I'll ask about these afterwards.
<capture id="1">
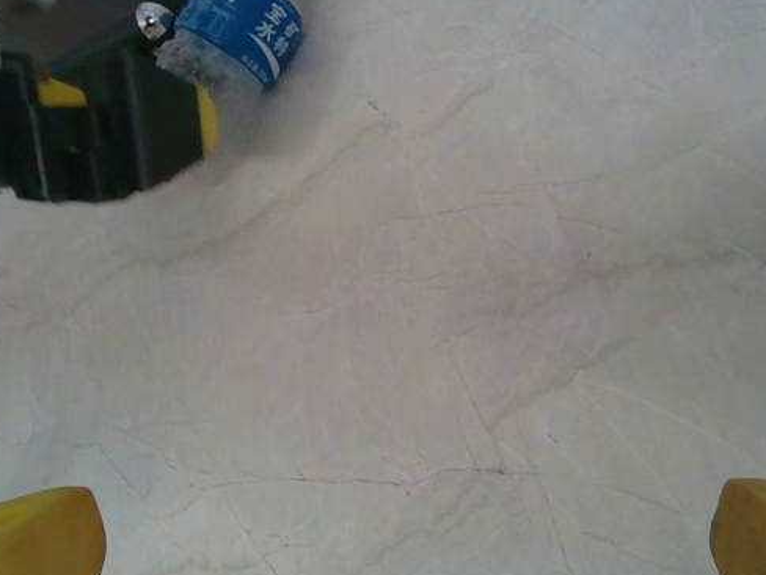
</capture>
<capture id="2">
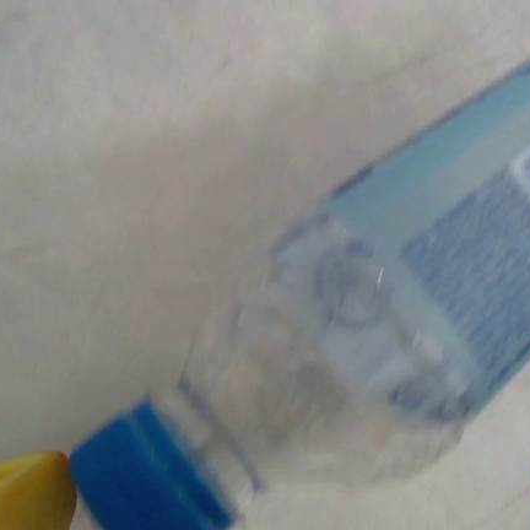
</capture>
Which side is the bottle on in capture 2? Right.
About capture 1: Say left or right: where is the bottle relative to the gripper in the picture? Left.
